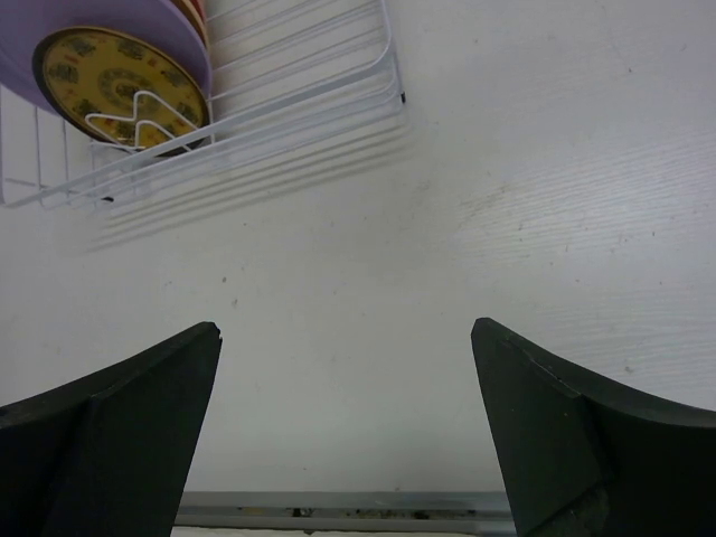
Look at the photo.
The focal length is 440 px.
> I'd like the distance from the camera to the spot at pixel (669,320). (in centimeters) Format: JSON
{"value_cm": 31.1}
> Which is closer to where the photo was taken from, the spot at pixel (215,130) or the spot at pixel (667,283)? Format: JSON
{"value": "spot at pixel (667,283)"}
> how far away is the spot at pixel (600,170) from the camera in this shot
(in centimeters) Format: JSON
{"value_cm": 33.5}
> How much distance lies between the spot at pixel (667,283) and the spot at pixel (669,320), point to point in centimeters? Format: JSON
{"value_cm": 2.6}
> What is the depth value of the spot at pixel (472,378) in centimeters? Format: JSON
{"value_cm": 35.4}
